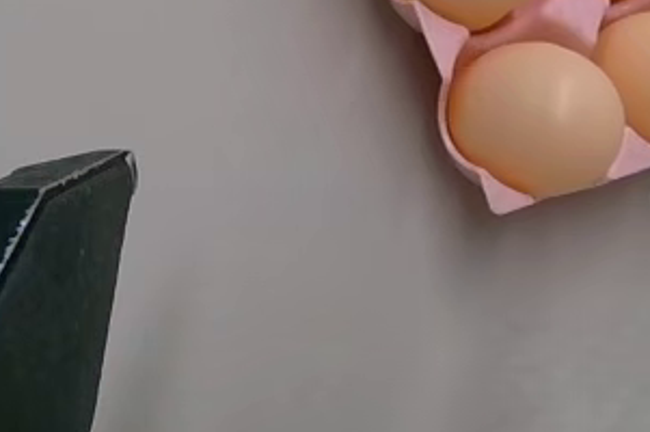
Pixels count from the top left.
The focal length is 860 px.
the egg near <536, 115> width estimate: 4.2 cm
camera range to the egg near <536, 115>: 20.1 cm
